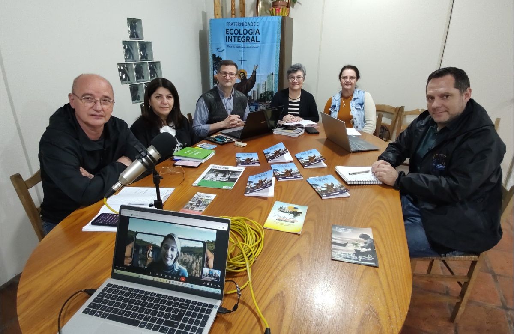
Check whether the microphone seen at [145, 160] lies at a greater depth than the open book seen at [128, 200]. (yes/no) No.
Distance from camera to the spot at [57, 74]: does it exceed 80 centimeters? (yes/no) Yes.
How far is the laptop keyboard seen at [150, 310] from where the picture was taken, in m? ~0.829 meters.
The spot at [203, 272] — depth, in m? ~0.857 meters.
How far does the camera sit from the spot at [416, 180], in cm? ~139.3 centimeters.
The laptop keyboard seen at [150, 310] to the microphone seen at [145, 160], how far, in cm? ~40.2 centimeters.
